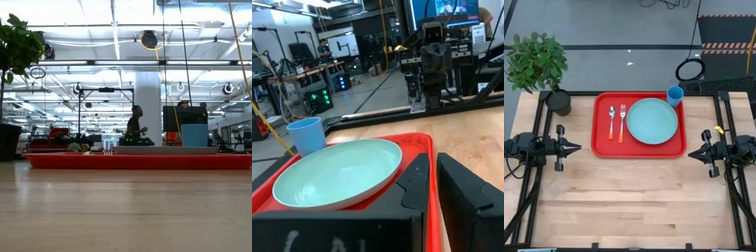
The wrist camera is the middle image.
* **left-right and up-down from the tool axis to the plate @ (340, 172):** Left by 16 cm / down by 20 cm.
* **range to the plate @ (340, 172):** 49 cm.
